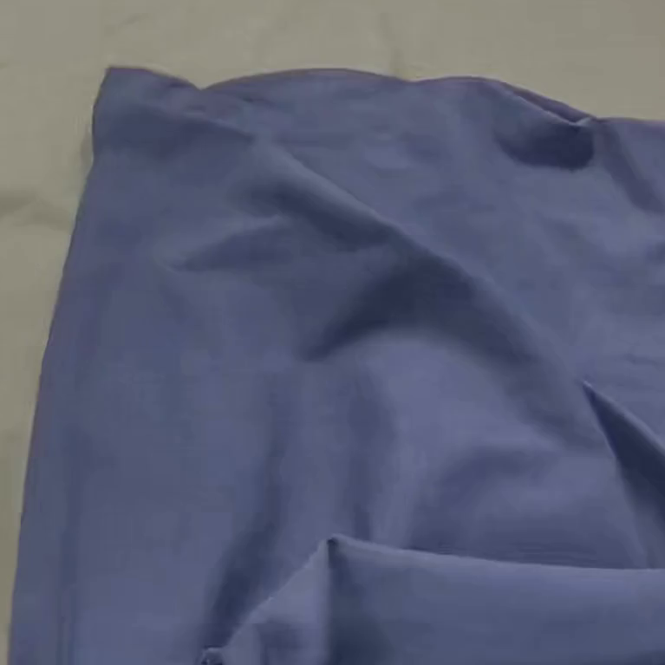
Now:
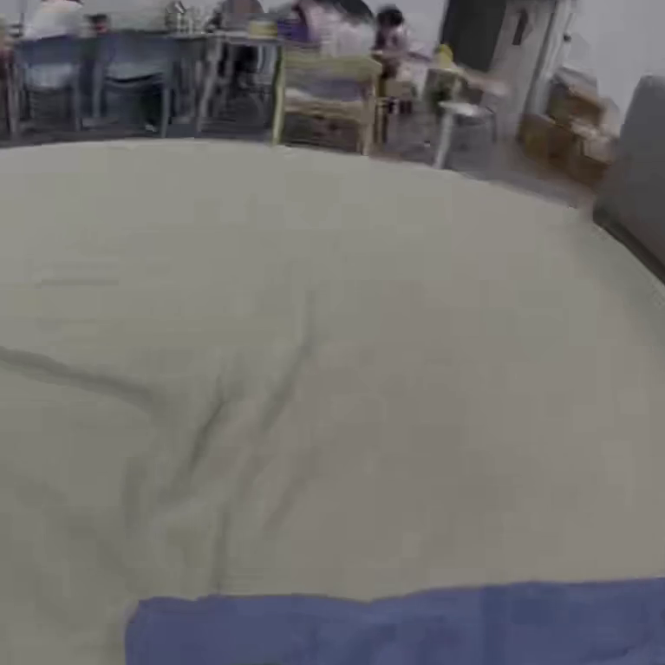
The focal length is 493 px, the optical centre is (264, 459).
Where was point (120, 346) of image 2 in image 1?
[21, 144]
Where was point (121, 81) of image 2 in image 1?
out of view
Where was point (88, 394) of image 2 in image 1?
out of view
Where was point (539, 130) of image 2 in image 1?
out of view
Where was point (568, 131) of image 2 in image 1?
out of view
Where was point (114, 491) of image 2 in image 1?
out of view
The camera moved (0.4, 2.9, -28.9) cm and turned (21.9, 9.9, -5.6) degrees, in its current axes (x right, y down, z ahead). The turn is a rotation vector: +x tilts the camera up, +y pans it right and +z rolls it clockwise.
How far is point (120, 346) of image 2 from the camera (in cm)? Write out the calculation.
Same point in image 1: (21, 144)
Lens distortion: too large to triangulate
Estimated depth ≈ 52.4 cm
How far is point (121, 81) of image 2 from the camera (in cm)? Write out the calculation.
Same point in image 1: out of view, so can't triangulate
Estimated depth ≈ 225.8 cm
